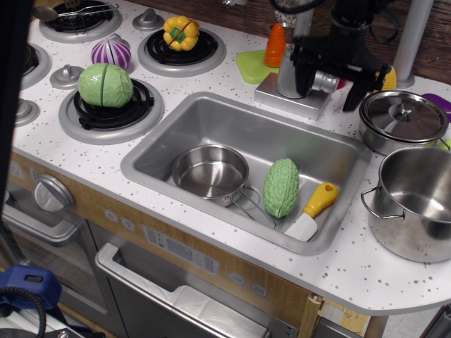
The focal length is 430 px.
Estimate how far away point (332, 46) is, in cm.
42.2
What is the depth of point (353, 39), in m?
0.404
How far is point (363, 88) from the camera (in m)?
0.439
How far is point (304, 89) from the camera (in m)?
0.483
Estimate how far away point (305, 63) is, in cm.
45.2
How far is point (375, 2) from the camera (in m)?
0.364
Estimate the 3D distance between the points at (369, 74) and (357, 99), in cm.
3.0
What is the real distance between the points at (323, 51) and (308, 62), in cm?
2.2
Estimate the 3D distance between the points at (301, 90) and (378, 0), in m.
0.141
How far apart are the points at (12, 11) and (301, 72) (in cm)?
36.6
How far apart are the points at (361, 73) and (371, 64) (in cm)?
1.9
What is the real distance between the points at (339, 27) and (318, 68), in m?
0.073
